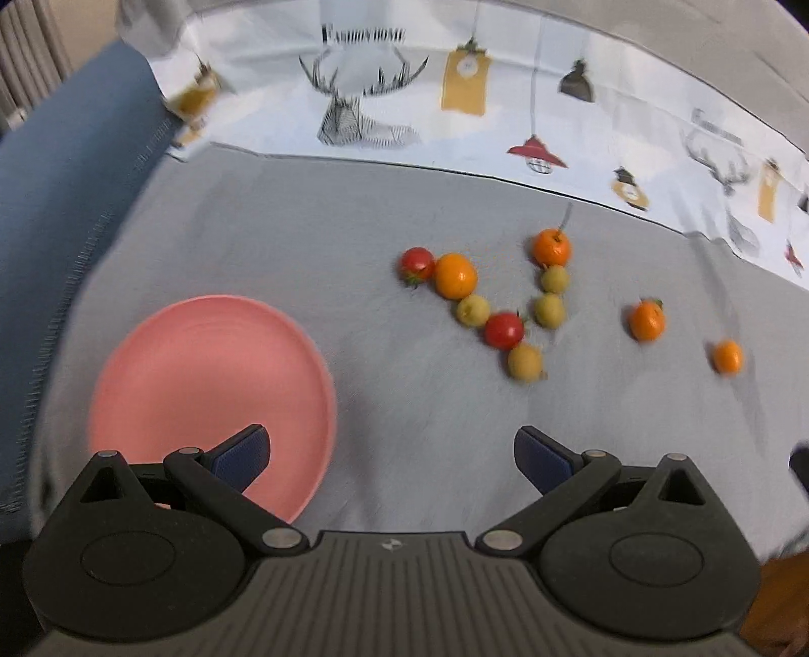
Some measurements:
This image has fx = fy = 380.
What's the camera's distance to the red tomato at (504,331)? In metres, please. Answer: 0.286 metres or so.
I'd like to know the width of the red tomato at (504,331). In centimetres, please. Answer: Somewhere near 3.2 centimetres.
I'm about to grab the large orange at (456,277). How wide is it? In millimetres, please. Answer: 36 millimetres or so.
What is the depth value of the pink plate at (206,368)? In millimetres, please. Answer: Somewhere near 265 millimetres.
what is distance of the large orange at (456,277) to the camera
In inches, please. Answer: About 11.9 inches from the camera.
